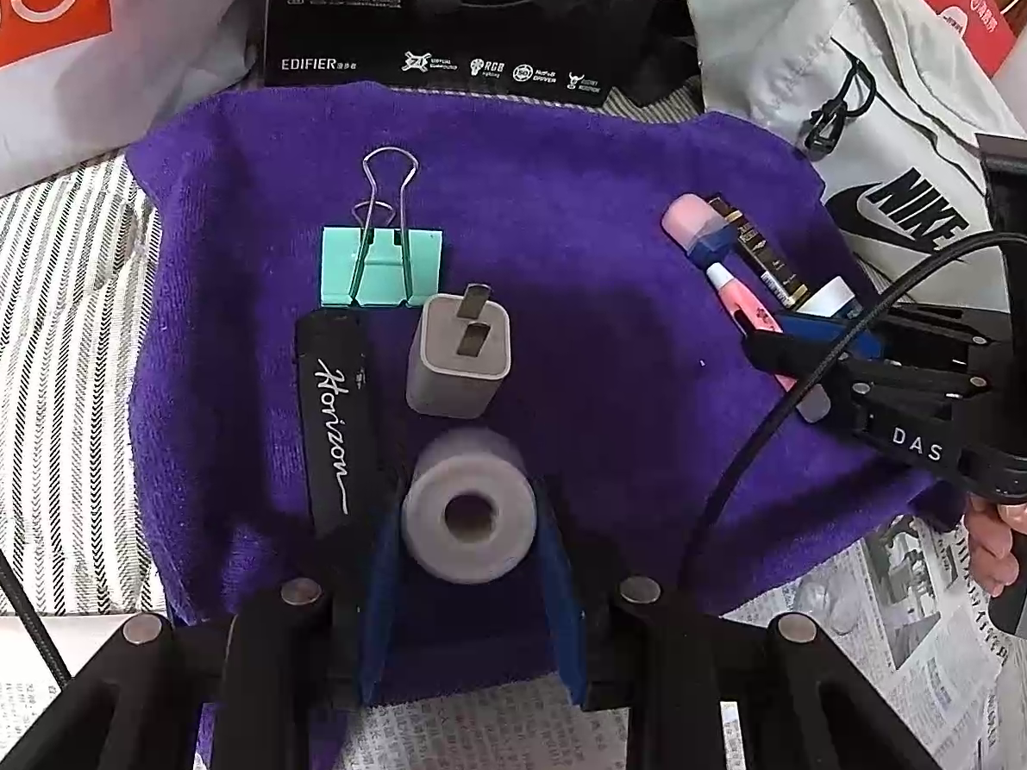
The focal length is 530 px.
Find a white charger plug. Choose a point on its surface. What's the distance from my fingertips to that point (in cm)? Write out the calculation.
Where the fingertips would meet: at (467, 494), depth ~ 13.1 cm
White charger plug: at (461, 361), depth ~ 14.7 cm
Ahead = object depth - fingertip depth = 14.7 - 13.1 = 1.6 cm
Right of the fingertips ~ -0.1 cm
Down from the fingertips ~ -3.3 cm
Total distance = sqrt(ahead**2 + right**2 + down**2) = sqrt(1.6**2 + (-0.1)**2 + (-3.3)**2) = 3.7 cm
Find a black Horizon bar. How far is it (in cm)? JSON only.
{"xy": [333, 413], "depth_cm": 14.7}
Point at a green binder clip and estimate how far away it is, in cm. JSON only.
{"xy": [382, 266], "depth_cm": 17.7}
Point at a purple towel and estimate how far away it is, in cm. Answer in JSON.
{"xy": [562, 274], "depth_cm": 21.3}
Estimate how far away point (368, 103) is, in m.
0.195
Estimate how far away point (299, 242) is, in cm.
18.7
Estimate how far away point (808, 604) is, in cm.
16.7
